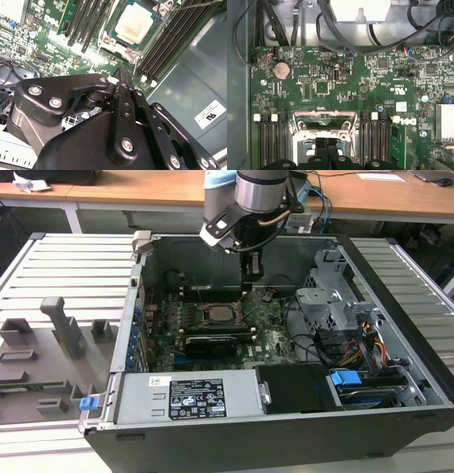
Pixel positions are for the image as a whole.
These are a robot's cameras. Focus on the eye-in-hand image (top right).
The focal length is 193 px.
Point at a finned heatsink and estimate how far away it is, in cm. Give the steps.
Position in the image: (453, 121)
Opposite edges: (452, 104), (452, 141)
Span in pixels = 141 - 104 = 37 px
Physical span: about 4.3 cm
Distance from the camera = focal length * physical span / span in pixels = 193 * 4.3 / 37 = 22.4 cm
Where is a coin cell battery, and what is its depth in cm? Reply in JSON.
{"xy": [281, 70], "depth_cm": 23.1}
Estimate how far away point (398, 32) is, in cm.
24.6
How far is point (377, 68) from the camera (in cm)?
23.3
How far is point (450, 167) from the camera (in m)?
0.19
